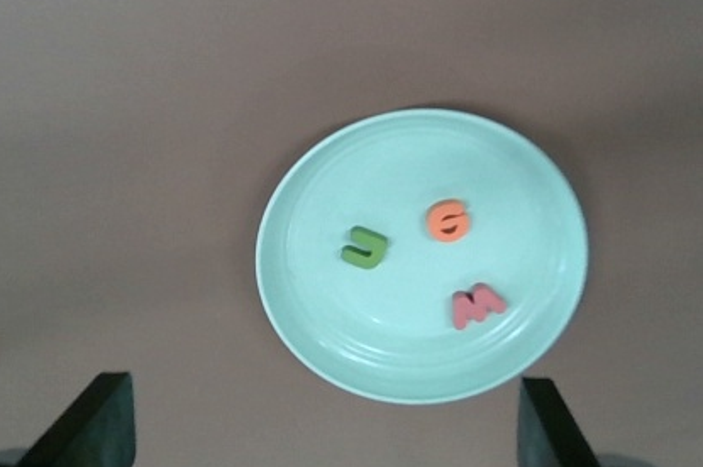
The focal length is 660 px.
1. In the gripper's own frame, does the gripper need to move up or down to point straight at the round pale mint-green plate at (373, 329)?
Move down.
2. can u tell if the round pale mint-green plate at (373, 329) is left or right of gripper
Going by the photo, right.
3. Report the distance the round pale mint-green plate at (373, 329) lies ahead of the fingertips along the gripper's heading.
Still 10.1 inches.
